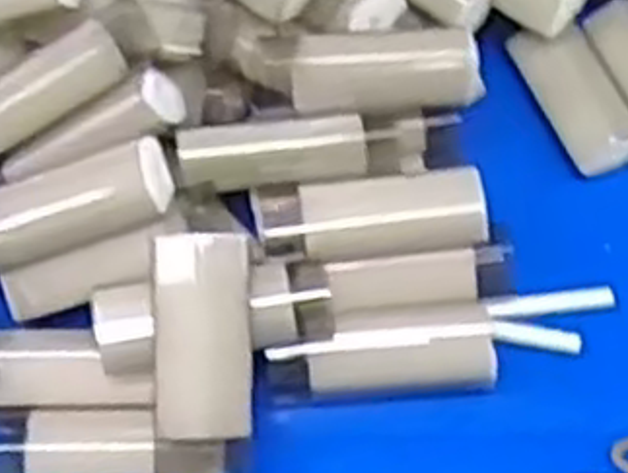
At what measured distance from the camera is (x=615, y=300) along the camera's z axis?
0.37m

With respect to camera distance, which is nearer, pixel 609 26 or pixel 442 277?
pixel 442 277

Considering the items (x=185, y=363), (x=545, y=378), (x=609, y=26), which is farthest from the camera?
(x=609, y=26)

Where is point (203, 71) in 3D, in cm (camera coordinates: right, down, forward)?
(-3.1, -4.7, 37.9)

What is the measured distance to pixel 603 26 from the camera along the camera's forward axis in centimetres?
40.2

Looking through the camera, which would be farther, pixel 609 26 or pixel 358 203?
pixel 609 26

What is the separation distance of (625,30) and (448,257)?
3.82 inches

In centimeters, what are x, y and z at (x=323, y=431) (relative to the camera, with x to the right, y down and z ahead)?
(0.3, 5.0, 34.2)

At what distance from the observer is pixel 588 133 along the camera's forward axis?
38.1 centimetres

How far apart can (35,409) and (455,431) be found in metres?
0.11

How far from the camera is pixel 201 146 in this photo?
13.98 inches

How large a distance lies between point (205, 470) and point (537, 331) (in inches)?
3.86

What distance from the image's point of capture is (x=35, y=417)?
1.126ft

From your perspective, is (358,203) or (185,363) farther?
(358,203)

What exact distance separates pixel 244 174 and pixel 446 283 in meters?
0.06

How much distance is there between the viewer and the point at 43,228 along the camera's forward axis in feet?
1.18

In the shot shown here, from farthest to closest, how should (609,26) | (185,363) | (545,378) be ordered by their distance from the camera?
(609,26)
(545,378)
(185,363)

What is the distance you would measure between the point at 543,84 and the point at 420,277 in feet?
0.25

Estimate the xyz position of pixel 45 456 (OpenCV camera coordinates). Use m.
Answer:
(-0.067, 0.055, 0.335)

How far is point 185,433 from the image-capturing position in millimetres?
322

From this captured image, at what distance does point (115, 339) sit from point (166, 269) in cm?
2.6

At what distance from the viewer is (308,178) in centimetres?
36.4

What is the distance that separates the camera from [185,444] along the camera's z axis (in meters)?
0.33
